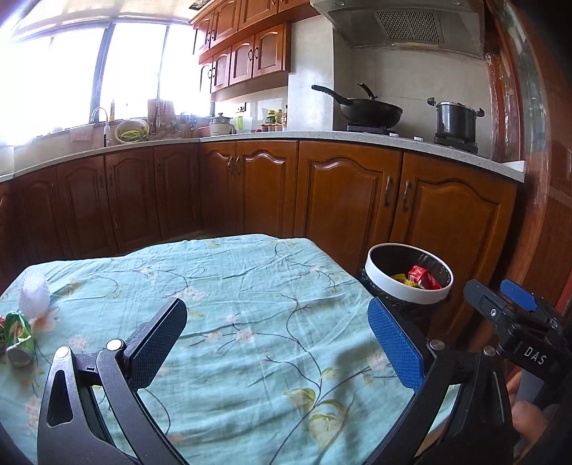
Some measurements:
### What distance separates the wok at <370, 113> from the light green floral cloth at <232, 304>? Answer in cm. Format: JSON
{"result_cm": 95.3}

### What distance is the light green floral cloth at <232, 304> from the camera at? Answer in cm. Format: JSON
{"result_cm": 32.6}

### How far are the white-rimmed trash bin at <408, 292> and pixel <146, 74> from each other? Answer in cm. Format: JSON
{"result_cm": 251.2}

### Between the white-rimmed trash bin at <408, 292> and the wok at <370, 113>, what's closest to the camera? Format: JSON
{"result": "white-rimmed trash bin"}

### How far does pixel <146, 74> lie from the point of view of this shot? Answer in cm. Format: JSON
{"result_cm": 145.4}

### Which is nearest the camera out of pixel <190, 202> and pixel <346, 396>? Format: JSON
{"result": "pixel <346, 396>"}

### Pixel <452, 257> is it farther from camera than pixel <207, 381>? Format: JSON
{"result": true}

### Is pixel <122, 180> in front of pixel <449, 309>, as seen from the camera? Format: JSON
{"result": false}

